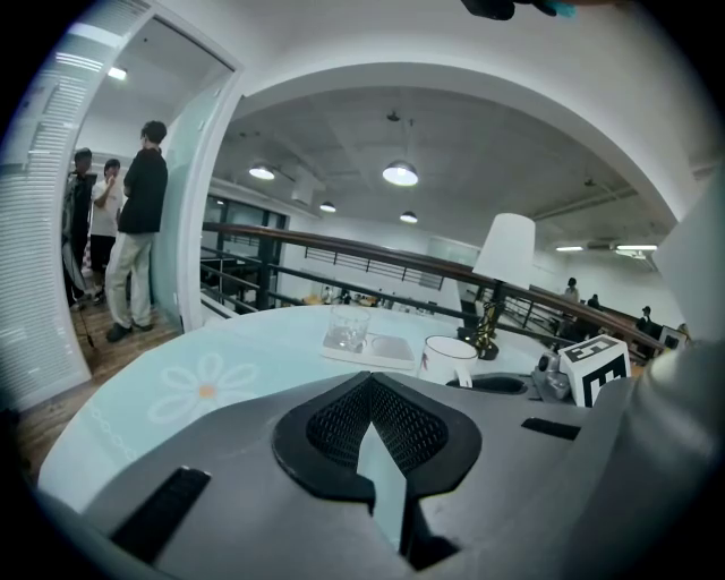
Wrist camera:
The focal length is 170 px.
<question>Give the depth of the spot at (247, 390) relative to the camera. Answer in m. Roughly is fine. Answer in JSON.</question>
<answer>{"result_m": 0.2}</answer>
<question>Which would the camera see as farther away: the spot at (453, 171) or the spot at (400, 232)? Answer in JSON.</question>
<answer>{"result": "spot at (400, 232)"}</answer>
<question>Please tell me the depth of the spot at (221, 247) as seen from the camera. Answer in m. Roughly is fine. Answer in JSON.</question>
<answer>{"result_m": 3.9}</answer>
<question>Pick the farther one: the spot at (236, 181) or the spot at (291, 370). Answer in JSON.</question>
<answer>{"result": "spot at (236, 181)"}</answer>
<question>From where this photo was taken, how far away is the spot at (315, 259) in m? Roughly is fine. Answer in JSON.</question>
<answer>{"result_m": 6.3}</answer>
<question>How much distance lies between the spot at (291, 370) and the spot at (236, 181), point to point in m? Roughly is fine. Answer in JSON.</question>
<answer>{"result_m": 4.9}</answer>
